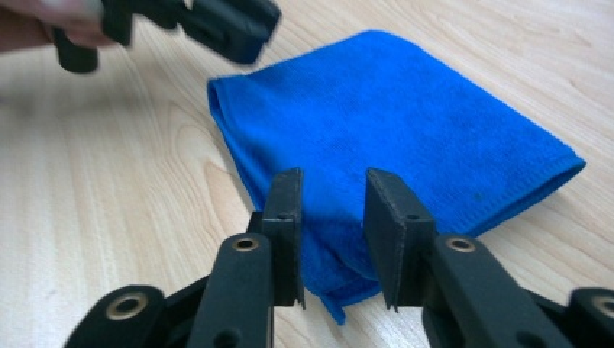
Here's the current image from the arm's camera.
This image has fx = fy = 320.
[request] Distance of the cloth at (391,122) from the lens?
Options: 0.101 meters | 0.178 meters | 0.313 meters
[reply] 0.178 meters
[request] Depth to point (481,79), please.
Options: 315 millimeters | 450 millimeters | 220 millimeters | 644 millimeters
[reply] 220 millimeters
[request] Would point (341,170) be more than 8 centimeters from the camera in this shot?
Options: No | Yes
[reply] Yes
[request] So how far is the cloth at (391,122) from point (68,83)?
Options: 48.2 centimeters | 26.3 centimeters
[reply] 26.3 centimeters
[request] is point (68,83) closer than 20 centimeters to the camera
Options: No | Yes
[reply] No
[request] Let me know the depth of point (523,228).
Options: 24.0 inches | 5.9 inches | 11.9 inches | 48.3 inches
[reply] 5.9 inches
